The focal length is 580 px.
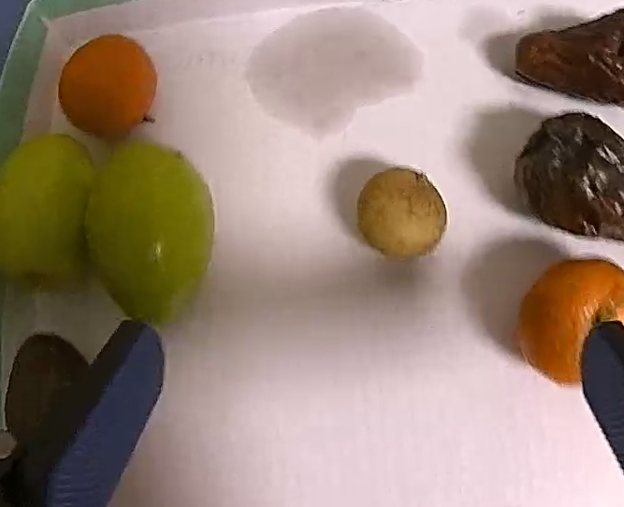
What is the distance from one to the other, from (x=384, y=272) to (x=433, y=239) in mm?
22

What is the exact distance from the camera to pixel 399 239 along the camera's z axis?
15.4 cm

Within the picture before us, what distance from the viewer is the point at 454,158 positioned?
6.90 inches

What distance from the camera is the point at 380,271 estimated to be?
0.170 metres

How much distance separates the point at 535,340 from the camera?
14.1cm

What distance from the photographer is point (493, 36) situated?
184mm

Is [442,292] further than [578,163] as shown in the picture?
Yes

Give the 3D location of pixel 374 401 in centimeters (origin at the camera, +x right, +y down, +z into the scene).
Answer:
(1.7, 4.3, 16.2)

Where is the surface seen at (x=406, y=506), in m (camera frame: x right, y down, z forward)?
(0.025, 0.074, 0.153)

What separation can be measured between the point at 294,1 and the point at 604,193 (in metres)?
0.127

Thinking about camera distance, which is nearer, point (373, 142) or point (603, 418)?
point (603, 418)

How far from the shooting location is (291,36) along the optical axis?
0.194 m

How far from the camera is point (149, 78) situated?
0.584 ft

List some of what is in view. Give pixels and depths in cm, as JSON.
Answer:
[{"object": "green fruit", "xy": [150, 228], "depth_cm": 15.1}, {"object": "small yellow-brown fruit", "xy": [400, 213], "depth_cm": 15.2}]

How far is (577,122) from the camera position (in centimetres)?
14.3

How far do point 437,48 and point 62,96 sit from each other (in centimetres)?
13.0

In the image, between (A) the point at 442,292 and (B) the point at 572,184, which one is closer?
(B) the point at 572,184

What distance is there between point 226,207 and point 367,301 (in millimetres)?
54
